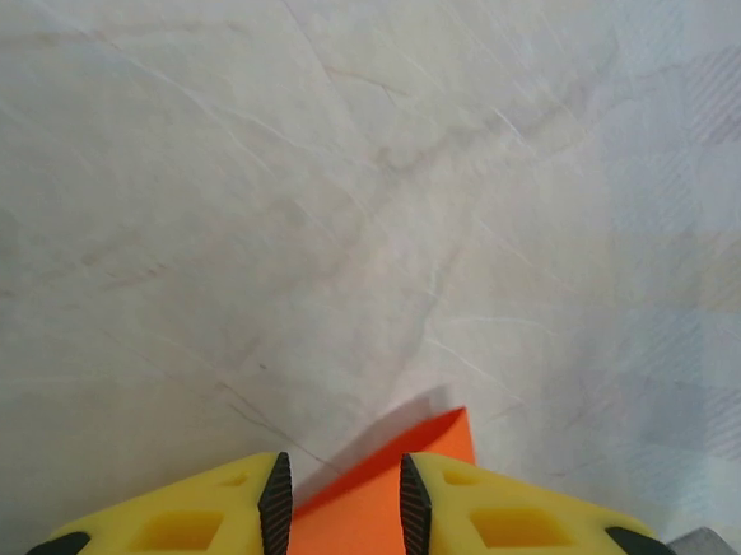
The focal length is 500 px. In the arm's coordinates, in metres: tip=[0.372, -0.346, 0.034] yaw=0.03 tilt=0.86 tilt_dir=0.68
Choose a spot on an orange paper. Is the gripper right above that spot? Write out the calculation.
Orange paper: at (345, 532)
Going straight down, the gripper lands at: (302, 462)
Offset right in the picture: about 0.012 m
Offset up in the picture: about -0.018 m
Picture right, in the arm's axes = (cos(yaw), sin(yaw)) = (cos(0.03), sin(0.03)) = (1.000, 0.030)
Picture up, in the arm's axes = (-sin(yaw), cos(yaw)) = (-0.030, 1.000)
Move = offset right * picture right + offset up * picture up = 0.012 * (1.000, 0.030) + (-0.018) * (-0.030, 1.000) = (0.013, -0.018) m
Goal = tip + move = (0.372, -0.346) + (0.013, -0.018) = (0.385, -0.364) m
Length of the move = sqrt(0.013^2 + (-0.018)^2) = 0.022 m
Lined up (within 0.02 m)? 0.022 >= 0.02, so no
